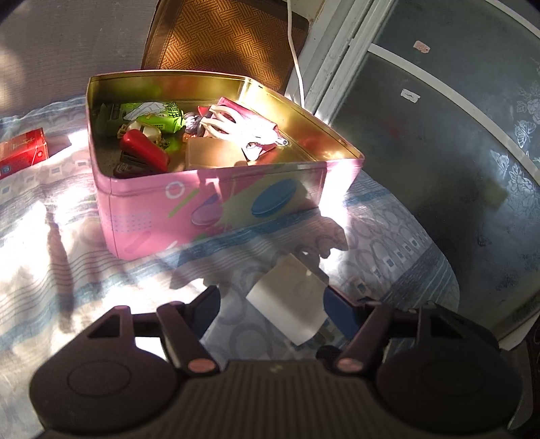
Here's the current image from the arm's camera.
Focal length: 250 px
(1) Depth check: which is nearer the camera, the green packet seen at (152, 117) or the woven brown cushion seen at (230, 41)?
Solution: green packet
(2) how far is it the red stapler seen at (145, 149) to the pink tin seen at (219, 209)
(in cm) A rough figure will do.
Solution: 10
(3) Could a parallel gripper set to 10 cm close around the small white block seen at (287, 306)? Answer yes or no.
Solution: yes
